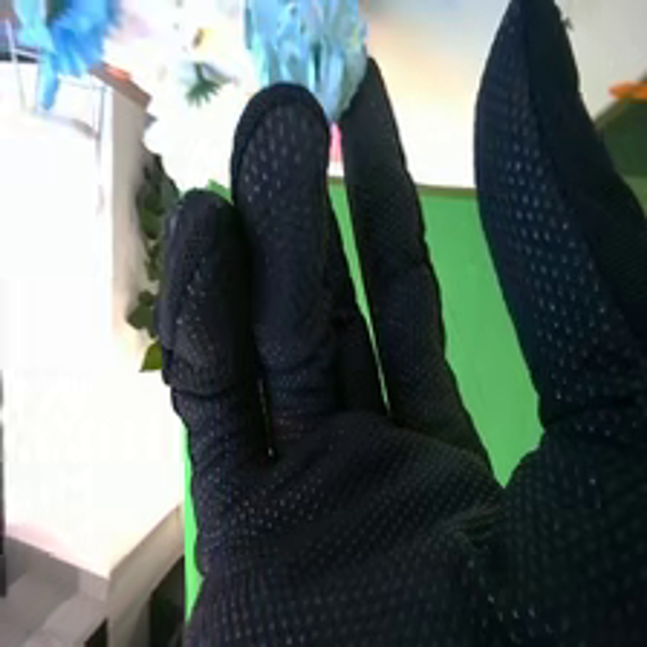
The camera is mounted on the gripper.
Q1. At what distance from the camera does point (21, 270) appear?
(a) 16.5 feet
(b) 4.6 feet
(c) 8.7 feet
A1. (c) 8.7 feet

Q2. At what distance from the camera does point (53, 602) appear?
(a) 16.4 feet
(b) 9.1 feet
A2. (b) 9.1 feet

Q3. At what distance from the camera does point (15, 408) appear?
(a) 18.5 feet
(b) 77.0 feet
(c) 37.7 feet
(d) 9.0 feet
A3. (d) 9.0 feet

Q4. At what distance from the camera does point (160, 420) appear?
(a) 10.9 feet
(b) 30.7 feet
(c) 18.3 feet
A4. (a) 10.9 feet

Q5. At what distance from the camera does point (492, 374) appear?
(a) 2.4 feet
(b) 1.4 feet
A5. (a) 2.4 feet

Q6. At what distance from the camera does point (142, 567) appear?
(a) 10.5 feet
(b) 17.1 feet
A6. (a) 10.5 feet

Q7. Please tell me the depth of point (154, 391) as seen from the camera.
(a) 5.0 feet
(b) 10.5 feet
(c) 7.3 feet
A7. (b) 10.5 feet

